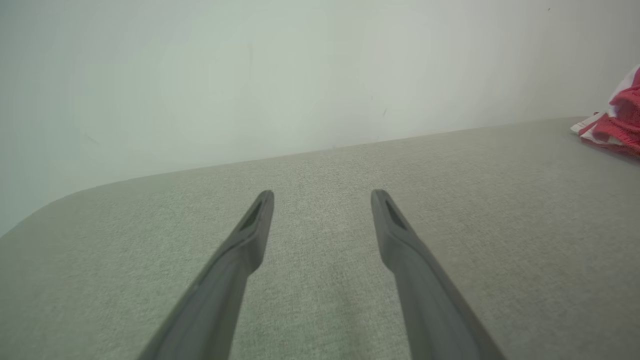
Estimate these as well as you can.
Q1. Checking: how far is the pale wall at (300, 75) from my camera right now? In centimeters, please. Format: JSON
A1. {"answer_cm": 46.4}

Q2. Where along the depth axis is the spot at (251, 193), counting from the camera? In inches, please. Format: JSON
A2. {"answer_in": 10.6}

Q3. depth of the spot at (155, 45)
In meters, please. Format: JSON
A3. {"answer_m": 0.393}

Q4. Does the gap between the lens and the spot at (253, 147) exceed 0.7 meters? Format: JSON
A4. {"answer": false}

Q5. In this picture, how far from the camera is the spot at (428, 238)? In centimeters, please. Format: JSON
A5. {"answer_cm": 19.6}

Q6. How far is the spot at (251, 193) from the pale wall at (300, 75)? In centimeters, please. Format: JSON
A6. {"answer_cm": 30.1}

